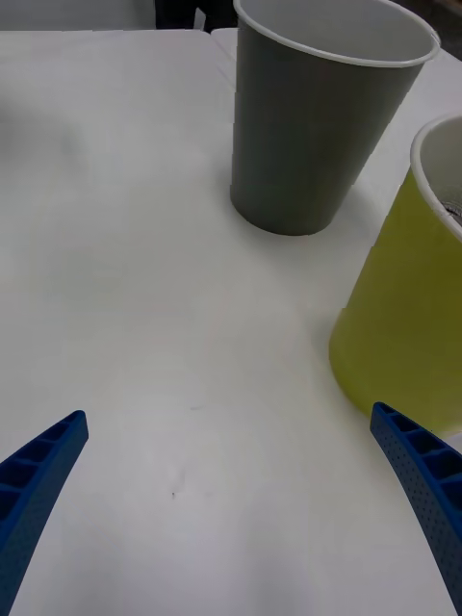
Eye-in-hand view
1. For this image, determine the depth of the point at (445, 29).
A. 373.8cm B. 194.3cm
B. 194.3cm
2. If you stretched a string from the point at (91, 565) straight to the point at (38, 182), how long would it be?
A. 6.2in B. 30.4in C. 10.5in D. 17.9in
D. 17.9in
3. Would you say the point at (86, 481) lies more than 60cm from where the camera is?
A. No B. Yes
A. No
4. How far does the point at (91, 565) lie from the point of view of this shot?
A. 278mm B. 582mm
A. 278mm
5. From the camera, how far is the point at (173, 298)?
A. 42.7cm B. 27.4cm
A. 42.7cm
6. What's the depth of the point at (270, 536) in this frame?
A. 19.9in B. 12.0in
B. 12.0in
